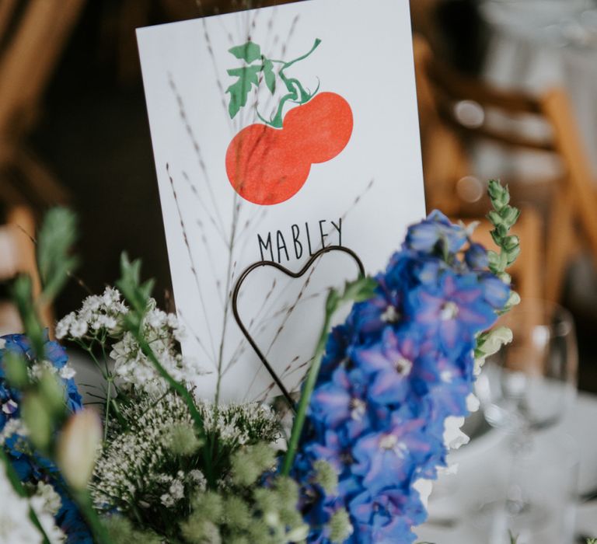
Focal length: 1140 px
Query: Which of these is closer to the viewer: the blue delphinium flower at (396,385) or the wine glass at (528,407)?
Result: The blue delphinium flower
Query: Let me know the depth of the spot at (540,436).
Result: 106.9 centimeters
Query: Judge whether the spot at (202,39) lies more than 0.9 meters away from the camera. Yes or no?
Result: No
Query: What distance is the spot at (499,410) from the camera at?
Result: 101.8 centimeters
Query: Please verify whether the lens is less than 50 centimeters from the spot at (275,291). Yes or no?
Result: No
